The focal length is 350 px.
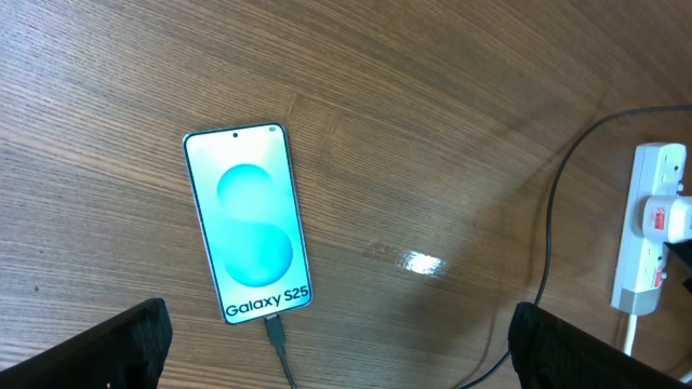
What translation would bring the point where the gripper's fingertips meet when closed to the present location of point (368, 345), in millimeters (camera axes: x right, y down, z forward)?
(21, 103, 224)

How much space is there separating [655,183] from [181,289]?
1.624 feet

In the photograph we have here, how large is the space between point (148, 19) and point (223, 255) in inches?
6.46

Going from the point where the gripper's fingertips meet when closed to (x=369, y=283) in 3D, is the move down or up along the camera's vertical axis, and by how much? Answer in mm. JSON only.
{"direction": "down", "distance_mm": 44}

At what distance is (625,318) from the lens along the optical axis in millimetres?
446

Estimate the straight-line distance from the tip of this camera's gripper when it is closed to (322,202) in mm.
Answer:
190

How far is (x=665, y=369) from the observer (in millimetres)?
499

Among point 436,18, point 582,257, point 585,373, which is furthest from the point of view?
point 582,257

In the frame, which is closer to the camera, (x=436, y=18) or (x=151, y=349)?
(x=151, y=349)

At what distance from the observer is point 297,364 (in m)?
0.30

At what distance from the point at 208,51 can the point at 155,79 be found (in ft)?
0.13

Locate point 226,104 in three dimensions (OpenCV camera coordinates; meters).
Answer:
(-0.085, -0.064, 0.246)

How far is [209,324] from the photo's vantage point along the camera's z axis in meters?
0.27

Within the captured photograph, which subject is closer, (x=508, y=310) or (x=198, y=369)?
(x=198, y=369)

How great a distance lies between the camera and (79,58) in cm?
21.4

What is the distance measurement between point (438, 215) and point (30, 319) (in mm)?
312

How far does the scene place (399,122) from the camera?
29.4 cm

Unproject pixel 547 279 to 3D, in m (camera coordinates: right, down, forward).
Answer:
(0.224, 0.093, 0.387)

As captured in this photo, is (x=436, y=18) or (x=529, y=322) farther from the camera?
(x=436, y=18)

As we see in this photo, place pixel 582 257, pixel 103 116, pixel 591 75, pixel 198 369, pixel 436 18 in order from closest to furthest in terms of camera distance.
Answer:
pixel 103 116 < pixel 198 369 < pixel 436 18 < pixel 591 75 < pixel 582 257

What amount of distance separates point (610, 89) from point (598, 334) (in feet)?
0.97

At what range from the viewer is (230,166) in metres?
0.25

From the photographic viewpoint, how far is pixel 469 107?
31.6cm

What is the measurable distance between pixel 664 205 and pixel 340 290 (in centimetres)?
36.0

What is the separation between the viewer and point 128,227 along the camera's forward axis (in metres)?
0.24

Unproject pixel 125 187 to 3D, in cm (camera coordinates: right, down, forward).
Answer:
(-14.8, -0.5, 23.3)

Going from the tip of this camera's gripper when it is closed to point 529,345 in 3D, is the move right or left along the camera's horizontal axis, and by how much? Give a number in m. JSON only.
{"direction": "right", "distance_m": 0.047}
